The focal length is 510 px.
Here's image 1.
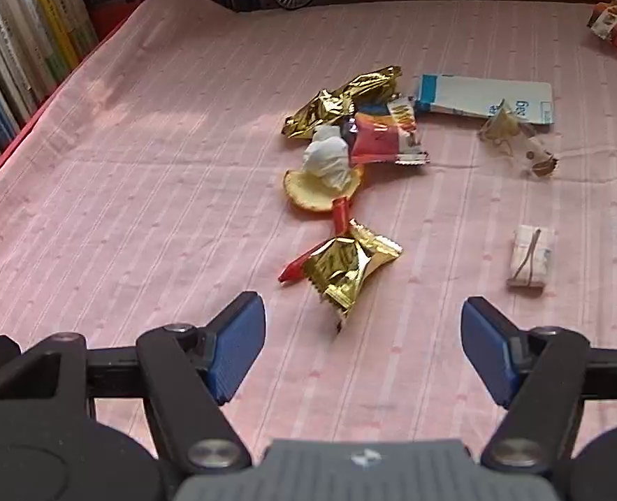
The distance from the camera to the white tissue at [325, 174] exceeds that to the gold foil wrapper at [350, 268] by 70 millimeters.
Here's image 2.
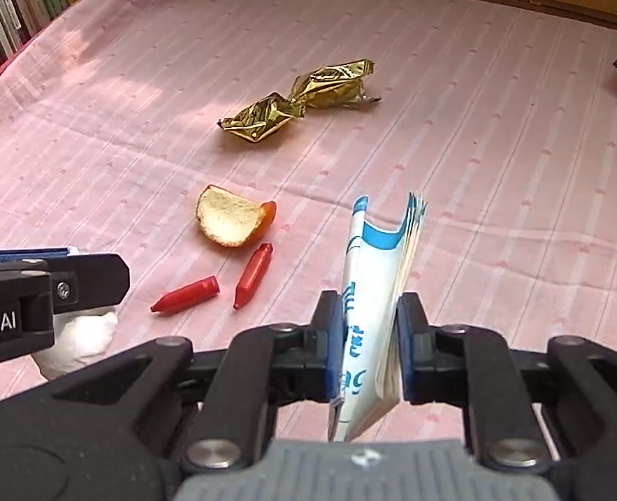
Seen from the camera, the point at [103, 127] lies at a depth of 448 millimeters.
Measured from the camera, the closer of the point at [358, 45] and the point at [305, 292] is the point at [305, 292].
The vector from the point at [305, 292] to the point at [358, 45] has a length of 250 millimeters.
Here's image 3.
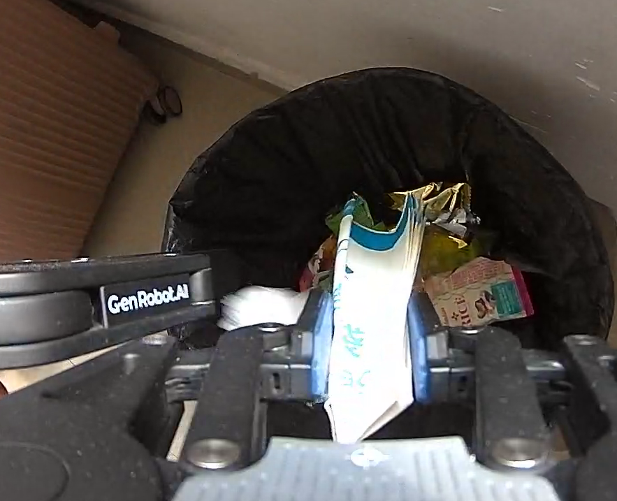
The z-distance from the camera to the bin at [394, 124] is 367 millimeters.
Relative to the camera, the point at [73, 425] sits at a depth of 63 millimeters.
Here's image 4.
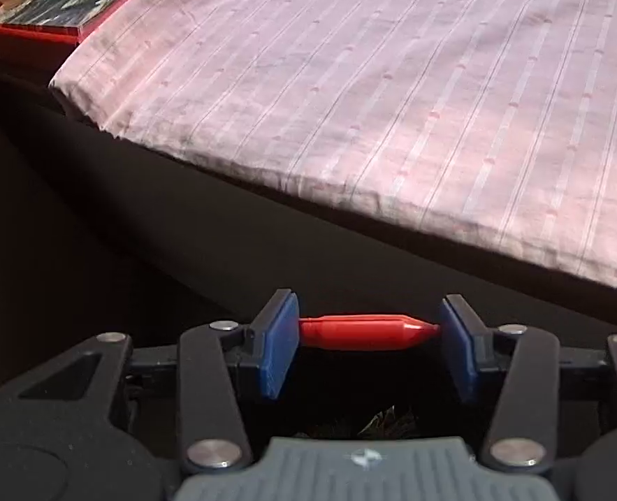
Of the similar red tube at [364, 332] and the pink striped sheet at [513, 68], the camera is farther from the pink striped sheet.
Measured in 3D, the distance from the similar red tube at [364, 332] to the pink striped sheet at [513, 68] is 269 millimeters.
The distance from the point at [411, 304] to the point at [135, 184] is 421 millimeters.
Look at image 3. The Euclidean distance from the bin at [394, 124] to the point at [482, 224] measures 123 millimeters.
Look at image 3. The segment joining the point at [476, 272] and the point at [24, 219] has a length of 645 millimeters.
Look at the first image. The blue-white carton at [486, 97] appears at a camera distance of 423 millimeters.
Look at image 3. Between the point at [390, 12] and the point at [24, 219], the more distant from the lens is the point at [24, 219].
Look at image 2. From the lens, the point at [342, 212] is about 338 millimeters away.
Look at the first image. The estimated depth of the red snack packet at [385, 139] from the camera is 388 millimeters.
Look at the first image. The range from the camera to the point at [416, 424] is 284 millimeters.
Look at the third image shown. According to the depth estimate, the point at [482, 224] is 422 millimeters from the camera.
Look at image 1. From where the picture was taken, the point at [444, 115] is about 425 millimeters away.
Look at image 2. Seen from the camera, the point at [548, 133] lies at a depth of 342 millimeters.
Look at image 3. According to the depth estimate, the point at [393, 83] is 322 millimeters from the camera.
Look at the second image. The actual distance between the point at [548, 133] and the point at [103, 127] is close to 381 millimeters.
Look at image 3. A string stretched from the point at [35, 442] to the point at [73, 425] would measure 6 millimeters.
